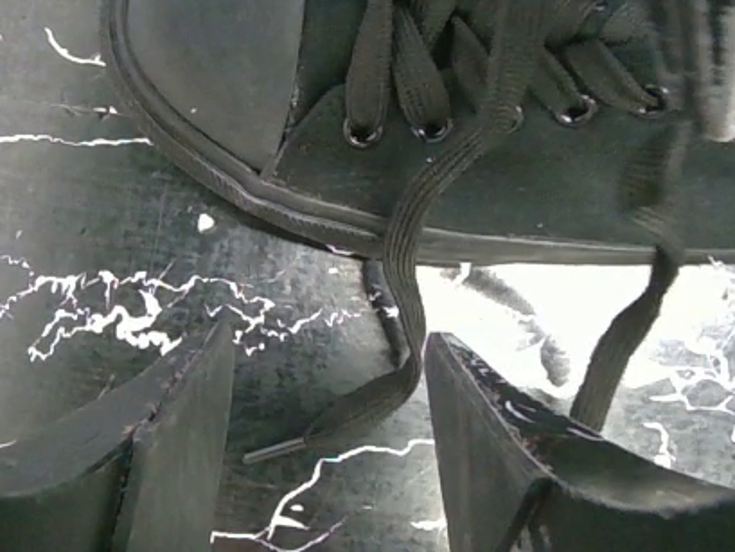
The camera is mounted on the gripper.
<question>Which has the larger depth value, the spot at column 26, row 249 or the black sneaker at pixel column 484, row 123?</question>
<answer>The spot at column 26, row 249</answer>
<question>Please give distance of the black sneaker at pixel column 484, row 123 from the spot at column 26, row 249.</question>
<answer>Roughly 13.4 cm</answer>
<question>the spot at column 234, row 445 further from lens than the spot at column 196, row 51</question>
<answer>Yep</answer>
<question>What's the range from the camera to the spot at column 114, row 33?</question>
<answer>Roughly 16.6 cm</answer>
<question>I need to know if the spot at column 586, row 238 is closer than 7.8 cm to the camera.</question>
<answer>Nope</answer>
